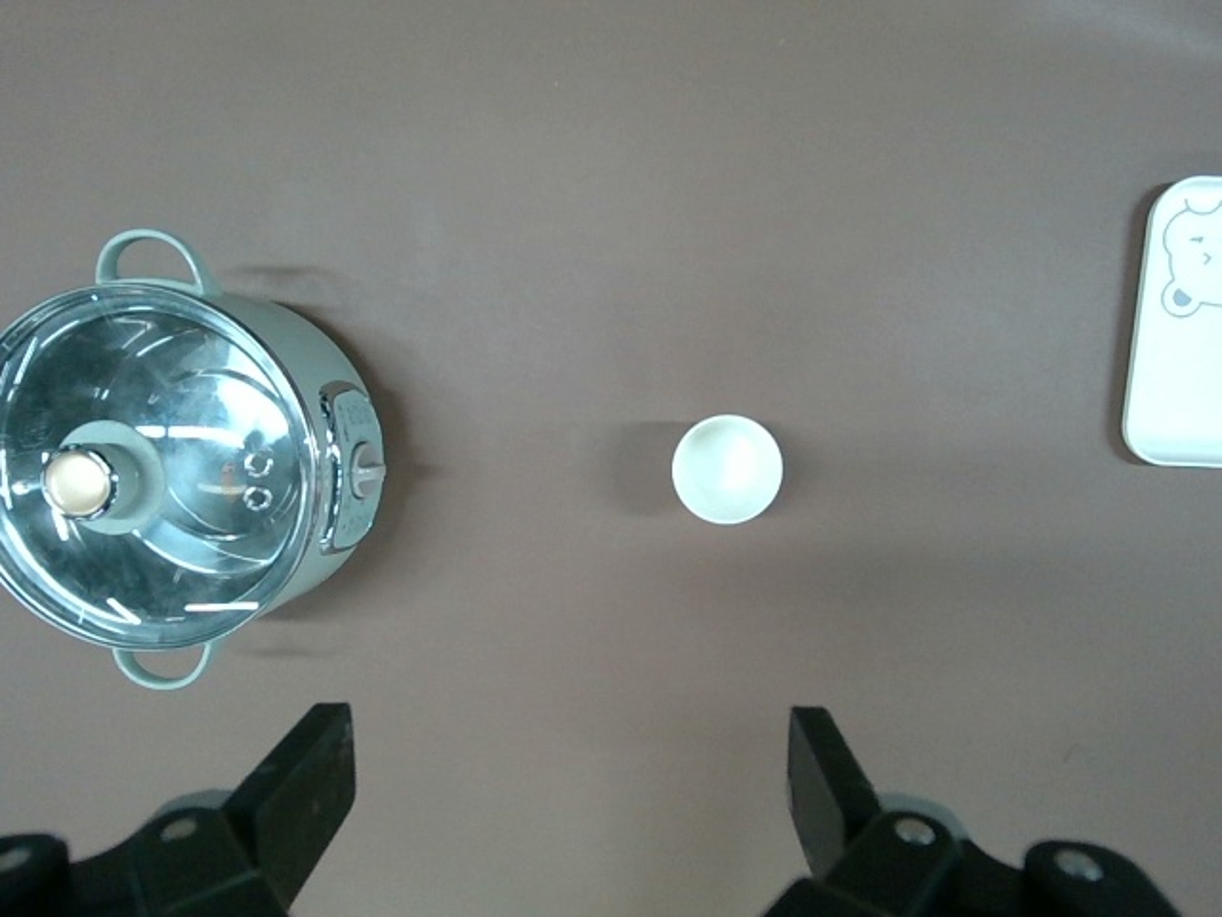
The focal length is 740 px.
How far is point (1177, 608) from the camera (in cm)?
60.8
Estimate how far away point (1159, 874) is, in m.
0.636
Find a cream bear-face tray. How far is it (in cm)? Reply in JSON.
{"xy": [1173, 402], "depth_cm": 58.2}
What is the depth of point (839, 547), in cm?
61.0
